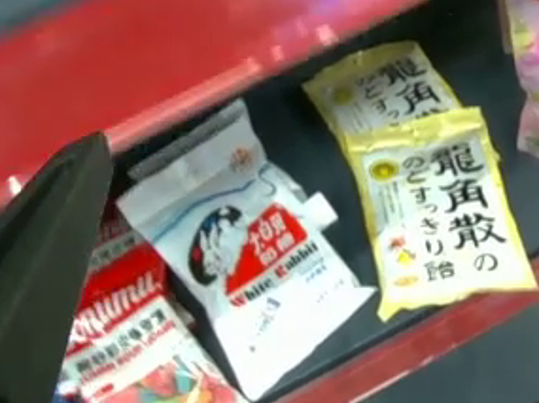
object width the candy bags (cm): 12.3
